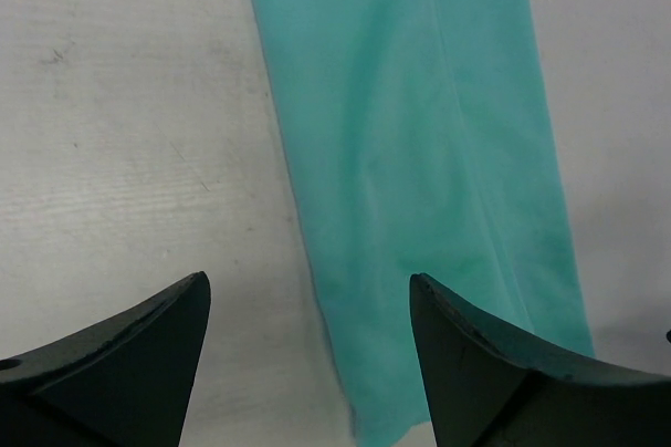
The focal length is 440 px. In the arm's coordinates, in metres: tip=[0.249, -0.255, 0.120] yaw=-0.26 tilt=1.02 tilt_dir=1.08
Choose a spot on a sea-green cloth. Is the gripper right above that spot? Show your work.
Sea-green cloth: pixel (405, 71)
Where the gripper would land: (255, 276)
Gap right in the picture: about 0.091 m
Gap up in the picture: about 0.132 m
Picture right, in the arm's axes = (cos(yaw), sin(yaw)) = (cos(-0.26), sin(-0.26)) = (0.966, -0.257)
Picture up, in the arm's axes = (-sin(yaw), cos(yaw)) = (0.257, 0.966)
Move = gap right * picture right + gap up * picture up = 0.091 * (0.966, -0.257) + 0.132 * (0.257, 0.966) = (0.122, 0.104) m
Goal = tip + move = (0.249, -0.255) + (0.122, 0.104) = (0.371, -0.151) m
Length of the move = sqrt(0.122^2 + 0.104^2) = 0.160 m
Lined up (within 0.02 m)? 0.160 >= 0.02, so no
